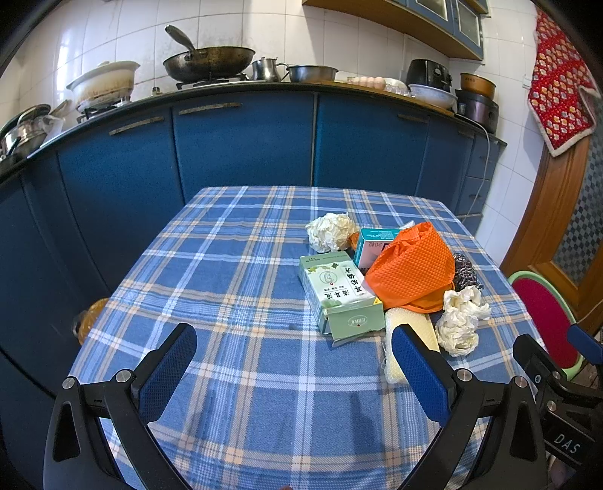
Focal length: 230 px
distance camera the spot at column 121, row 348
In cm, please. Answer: 17.2 cm
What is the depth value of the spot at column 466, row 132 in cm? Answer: 71.6 cm
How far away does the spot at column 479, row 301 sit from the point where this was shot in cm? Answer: 17.1 cm
